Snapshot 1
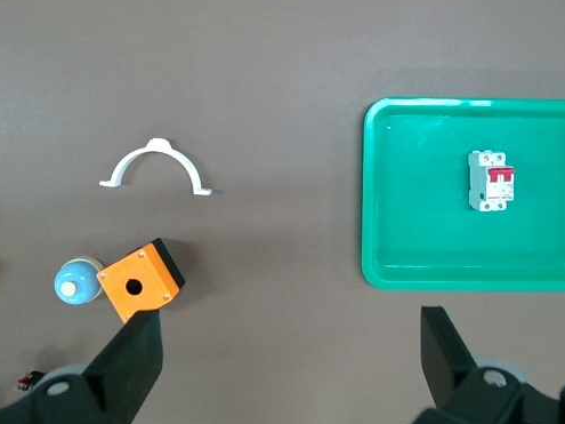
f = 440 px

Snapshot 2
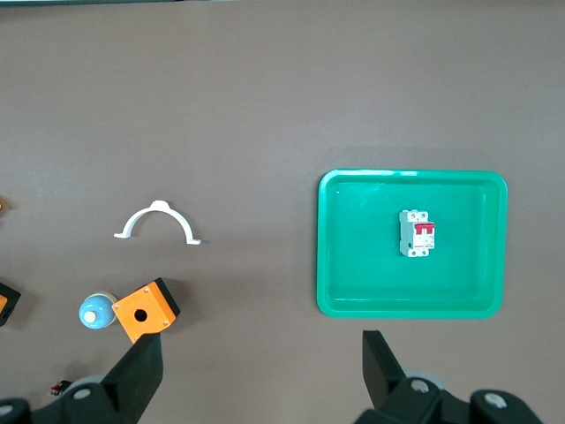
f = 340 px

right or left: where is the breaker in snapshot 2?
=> right
